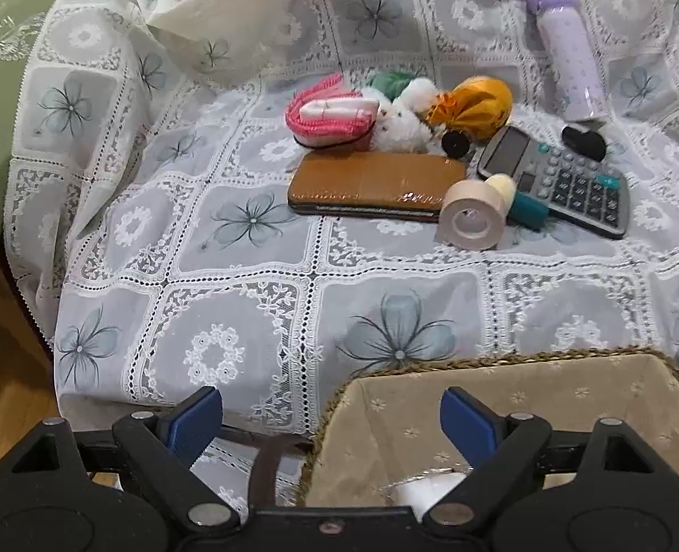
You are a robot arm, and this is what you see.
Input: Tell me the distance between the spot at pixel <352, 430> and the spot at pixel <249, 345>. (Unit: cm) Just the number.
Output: 8.5
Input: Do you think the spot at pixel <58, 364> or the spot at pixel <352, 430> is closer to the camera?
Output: spot at pixel <352, 430>
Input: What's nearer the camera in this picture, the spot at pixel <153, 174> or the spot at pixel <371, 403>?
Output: spot at pixel <371, 403>
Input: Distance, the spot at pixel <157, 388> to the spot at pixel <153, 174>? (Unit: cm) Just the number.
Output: 26.6
